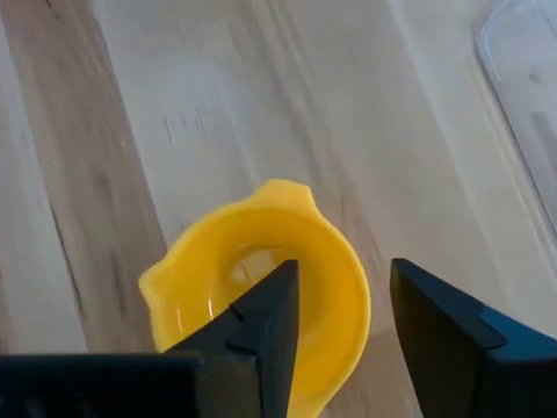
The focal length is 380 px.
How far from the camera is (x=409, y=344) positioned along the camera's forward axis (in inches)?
3.44

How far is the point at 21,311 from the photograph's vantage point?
172 millimetres

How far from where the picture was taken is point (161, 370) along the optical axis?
35 millimetres

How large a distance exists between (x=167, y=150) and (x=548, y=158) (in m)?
0.18

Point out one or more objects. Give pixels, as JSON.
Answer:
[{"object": "cup", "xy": [332, 296]}]

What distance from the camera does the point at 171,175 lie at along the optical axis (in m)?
0.18

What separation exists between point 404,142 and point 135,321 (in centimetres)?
14.4

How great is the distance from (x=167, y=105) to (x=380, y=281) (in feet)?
0.42

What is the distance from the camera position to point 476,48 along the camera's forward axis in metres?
0.17

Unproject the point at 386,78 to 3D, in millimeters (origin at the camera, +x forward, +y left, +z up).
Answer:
(175, -52, 62)

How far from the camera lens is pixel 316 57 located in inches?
7.05

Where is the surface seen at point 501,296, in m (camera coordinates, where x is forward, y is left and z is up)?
(0.157, -0.099, -0.039)

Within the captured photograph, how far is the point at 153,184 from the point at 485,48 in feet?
0.56

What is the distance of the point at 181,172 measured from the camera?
6.92 inches

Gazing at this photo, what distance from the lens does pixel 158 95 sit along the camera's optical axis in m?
0.18

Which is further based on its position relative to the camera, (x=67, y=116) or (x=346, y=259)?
(x=67, y=116)

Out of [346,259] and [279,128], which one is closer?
[346,259]
